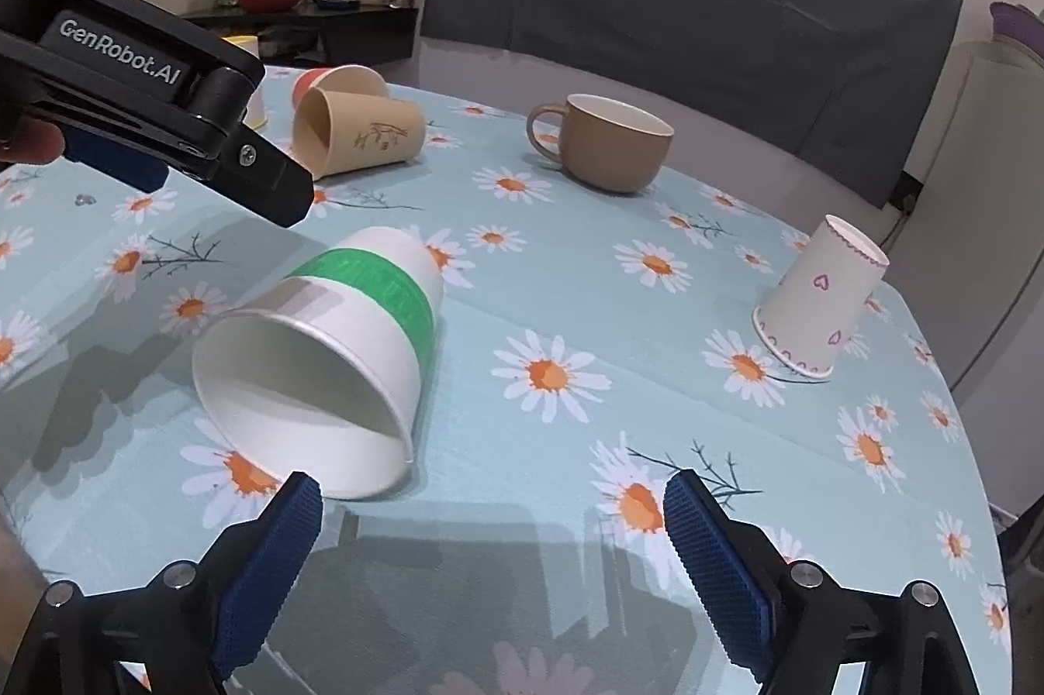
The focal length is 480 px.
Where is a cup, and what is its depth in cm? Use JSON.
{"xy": [309, 376], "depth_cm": 17.7}
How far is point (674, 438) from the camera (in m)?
0.205
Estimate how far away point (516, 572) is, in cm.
15.0
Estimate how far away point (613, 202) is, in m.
0.381
